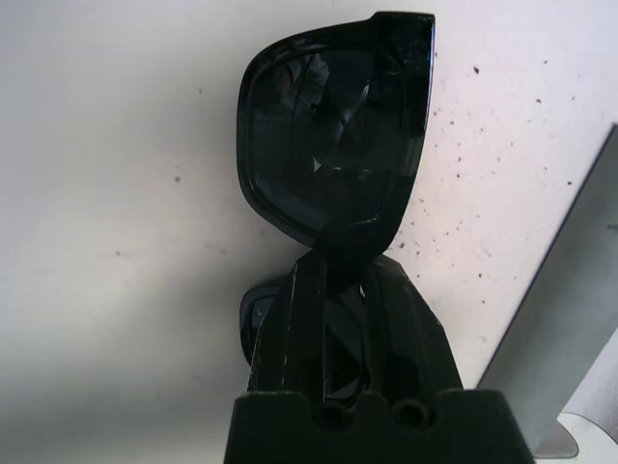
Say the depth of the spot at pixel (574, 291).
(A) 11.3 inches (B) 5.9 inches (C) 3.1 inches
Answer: (B)
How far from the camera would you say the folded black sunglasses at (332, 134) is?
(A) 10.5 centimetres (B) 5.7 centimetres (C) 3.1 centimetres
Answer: (A)
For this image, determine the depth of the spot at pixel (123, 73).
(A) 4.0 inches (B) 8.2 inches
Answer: (A)
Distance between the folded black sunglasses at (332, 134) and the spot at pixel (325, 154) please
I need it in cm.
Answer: 0.6 centimetres.
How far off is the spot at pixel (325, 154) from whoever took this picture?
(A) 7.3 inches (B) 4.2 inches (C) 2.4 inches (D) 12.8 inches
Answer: (B)
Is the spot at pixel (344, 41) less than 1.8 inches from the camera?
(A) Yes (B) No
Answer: (B)
